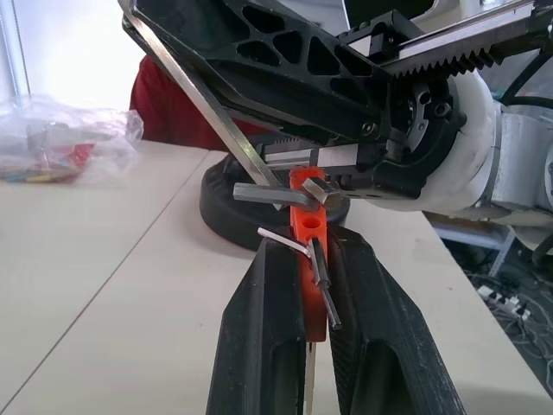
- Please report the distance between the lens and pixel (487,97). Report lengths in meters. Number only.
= 0.115
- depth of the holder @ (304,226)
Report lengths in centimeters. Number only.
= 8.4
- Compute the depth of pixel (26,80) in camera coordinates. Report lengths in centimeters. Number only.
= 83.7
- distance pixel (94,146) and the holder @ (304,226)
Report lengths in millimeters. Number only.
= 517
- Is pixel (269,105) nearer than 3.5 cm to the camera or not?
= No.
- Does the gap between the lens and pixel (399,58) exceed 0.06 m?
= Yes.
